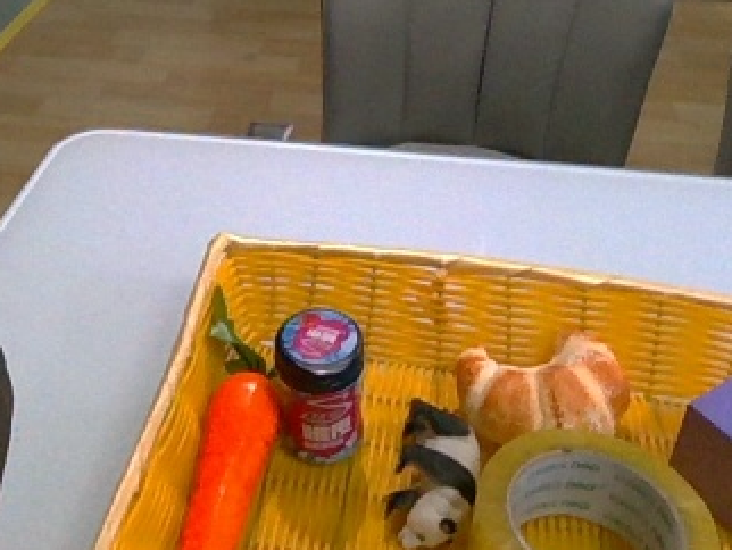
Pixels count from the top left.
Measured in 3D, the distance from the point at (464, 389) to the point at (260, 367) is 12 cm.
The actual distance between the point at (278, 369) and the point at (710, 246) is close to 42 cm.
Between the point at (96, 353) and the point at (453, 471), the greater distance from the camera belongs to the point at (96, 353).
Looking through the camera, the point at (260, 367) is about 53 cm away.
